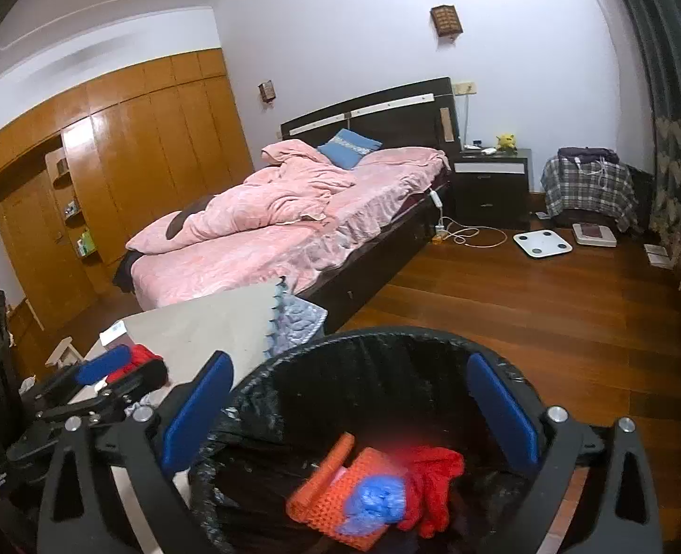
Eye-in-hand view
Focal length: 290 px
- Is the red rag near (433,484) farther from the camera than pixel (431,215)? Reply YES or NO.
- NO
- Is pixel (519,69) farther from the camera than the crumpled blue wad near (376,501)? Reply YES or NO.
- YES
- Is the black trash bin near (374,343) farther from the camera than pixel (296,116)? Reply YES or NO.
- NO
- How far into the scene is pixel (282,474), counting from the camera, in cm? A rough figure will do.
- Around 31 centimeters.
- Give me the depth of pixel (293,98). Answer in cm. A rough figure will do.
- 260 centimeters or so.
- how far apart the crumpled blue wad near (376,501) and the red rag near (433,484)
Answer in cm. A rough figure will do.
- Just about 7 centimeters.
